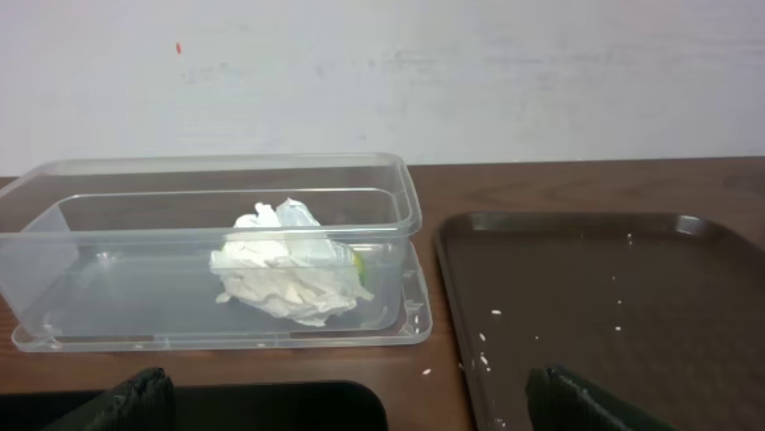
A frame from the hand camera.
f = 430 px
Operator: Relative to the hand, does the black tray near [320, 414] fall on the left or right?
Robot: left
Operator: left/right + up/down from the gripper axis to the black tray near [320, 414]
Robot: 16 mm to the left, then 132 mm down
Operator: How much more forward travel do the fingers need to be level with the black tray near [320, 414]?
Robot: 109 mm
